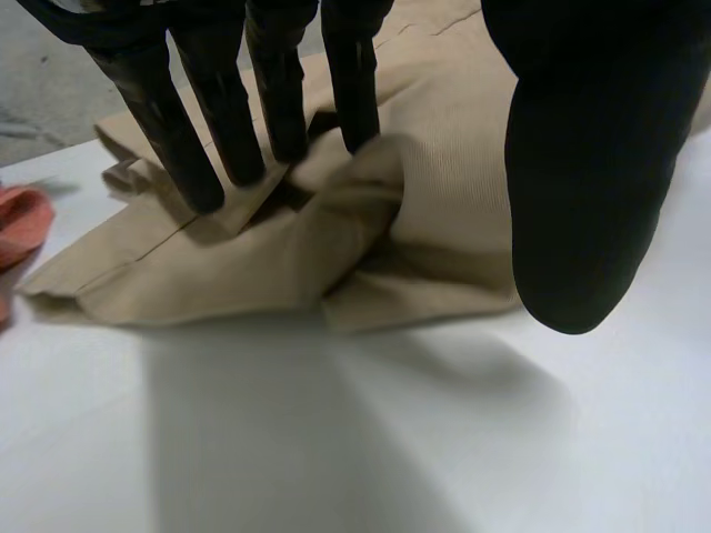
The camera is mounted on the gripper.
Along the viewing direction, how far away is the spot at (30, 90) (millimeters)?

522 mm.

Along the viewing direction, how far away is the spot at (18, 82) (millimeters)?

514 mm.

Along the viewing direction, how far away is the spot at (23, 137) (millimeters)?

537 mm.

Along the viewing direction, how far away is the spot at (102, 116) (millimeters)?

567 mm.

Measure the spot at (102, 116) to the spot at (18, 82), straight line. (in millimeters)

89 mm.

